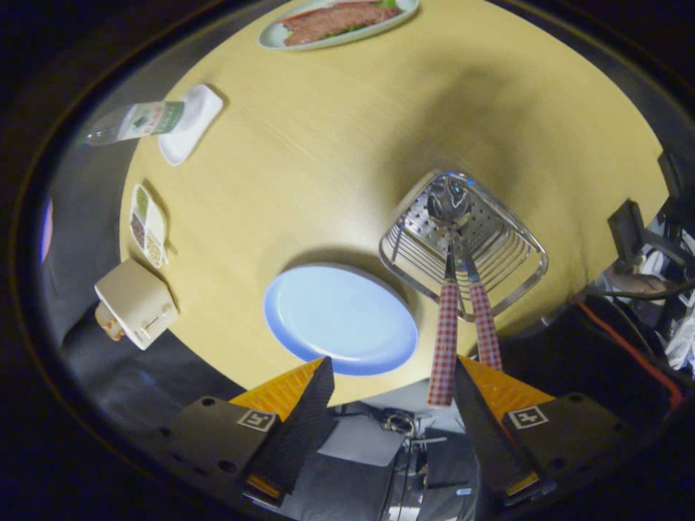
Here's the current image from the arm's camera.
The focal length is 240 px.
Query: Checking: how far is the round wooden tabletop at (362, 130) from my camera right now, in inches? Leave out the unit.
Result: 7.9
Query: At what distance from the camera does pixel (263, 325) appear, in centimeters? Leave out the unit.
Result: 35.8
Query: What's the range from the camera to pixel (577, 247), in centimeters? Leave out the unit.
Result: 16.7
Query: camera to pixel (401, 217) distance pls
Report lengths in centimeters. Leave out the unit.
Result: 21.3
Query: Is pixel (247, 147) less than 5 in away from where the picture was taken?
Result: No.
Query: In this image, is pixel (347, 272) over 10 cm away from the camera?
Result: Yes.
